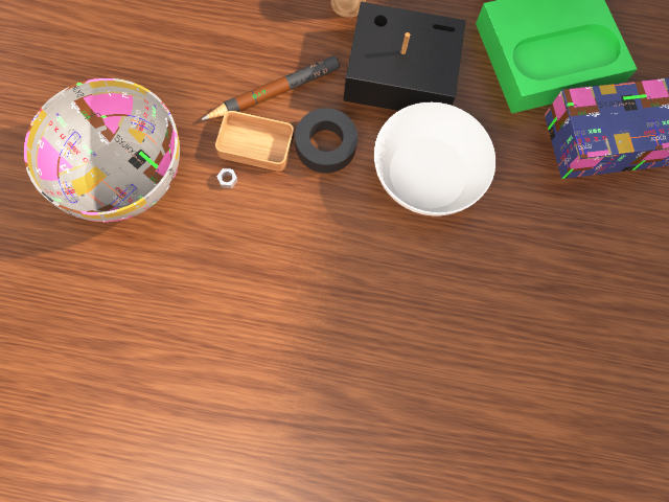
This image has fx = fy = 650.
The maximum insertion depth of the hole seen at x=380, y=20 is 14 mm.
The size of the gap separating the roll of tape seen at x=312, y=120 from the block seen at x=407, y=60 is 22 mm.
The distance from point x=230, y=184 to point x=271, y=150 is 54 mm.
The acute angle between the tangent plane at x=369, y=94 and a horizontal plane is 90°.
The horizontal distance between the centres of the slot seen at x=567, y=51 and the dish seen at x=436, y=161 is 180 mm.
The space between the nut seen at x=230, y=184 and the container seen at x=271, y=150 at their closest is 12 mm.
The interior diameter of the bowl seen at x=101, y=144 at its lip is 123 mm.
